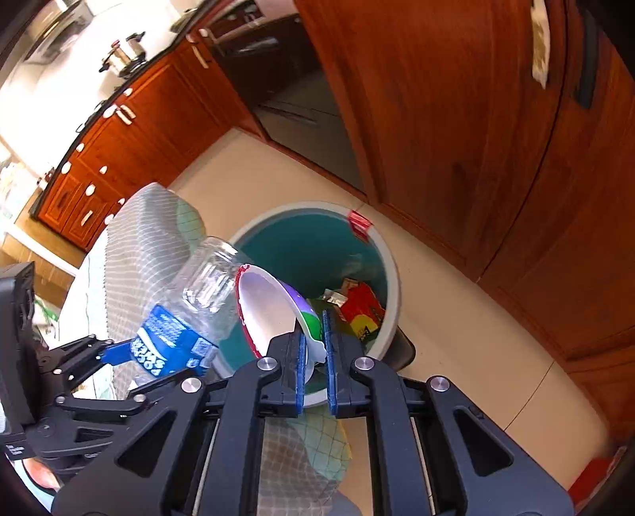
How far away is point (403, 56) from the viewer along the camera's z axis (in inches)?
7.93

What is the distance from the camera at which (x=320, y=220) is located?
0.291 meters

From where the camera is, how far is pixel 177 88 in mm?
899

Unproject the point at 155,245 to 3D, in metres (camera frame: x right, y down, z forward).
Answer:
(-0.249, -0.018, 0.326)

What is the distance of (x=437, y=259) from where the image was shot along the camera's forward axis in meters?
0.587

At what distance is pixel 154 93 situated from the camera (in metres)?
0.840

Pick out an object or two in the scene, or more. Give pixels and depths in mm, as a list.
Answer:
- black oven (285, 91): 503 mm
- bottle (186, 313): 156 mm
- bin (391, 278): 212 mm
- white paper bowl (268, 305): 140 mm

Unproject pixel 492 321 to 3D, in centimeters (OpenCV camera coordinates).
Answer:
(43.6, 15.7, 46.5)

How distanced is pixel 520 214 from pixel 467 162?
0.101 m

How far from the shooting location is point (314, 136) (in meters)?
0.609

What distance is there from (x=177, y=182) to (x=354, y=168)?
1.139 metres

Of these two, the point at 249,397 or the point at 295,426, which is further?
the point at 295,426

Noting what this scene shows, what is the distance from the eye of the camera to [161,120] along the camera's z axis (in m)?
0.962

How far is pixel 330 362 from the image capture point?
0.082 m

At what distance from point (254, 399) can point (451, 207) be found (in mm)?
420

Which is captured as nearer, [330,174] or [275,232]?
[275,232]

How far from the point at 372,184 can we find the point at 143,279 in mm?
495

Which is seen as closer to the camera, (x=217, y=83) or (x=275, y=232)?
(x=275, y=232)
